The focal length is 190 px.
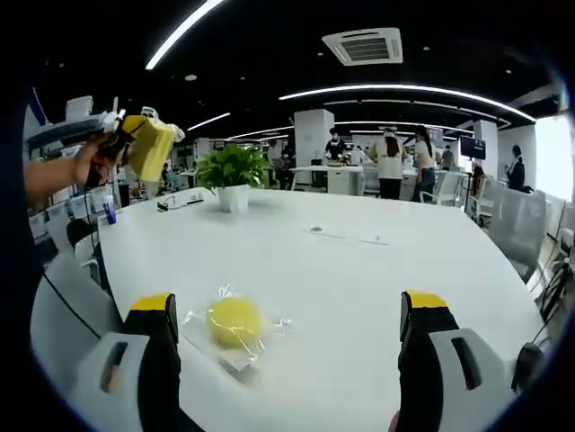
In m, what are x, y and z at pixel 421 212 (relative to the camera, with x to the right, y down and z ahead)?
(0.621, -0.001, 0.727)

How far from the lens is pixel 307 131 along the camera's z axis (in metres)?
5.380

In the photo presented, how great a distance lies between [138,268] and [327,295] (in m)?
0.500

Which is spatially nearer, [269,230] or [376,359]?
[376,359]

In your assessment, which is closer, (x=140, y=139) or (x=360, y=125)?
(x=140, y=139)

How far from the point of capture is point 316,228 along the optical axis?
0.647 metres

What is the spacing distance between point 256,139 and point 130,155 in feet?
19.528

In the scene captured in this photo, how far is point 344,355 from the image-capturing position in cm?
19.4

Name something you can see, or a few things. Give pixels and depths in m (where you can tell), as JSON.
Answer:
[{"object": "thin cable", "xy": [346, 237]}, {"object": "round yellow silicone block", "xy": [235, 322], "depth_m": 0.221}, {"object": "potted plant", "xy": [232, 175], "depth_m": 0.803}, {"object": "white table", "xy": [359, 270], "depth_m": 0.389}]

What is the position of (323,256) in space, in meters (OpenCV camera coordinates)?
(0.087, 0.110, 0.459)

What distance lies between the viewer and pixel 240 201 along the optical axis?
2.849 feet

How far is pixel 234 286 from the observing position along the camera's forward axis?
35.9cm

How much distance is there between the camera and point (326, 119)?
5183 mm

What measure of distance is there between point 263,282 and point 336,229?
13.19 inches

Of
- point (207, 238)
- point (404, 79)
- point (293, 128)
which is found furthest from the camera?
point (293, 128)

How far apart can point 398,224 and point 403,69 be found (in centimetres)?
340.3

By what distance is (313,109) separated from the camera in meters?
5.130

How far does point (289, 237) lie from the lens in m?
0.584
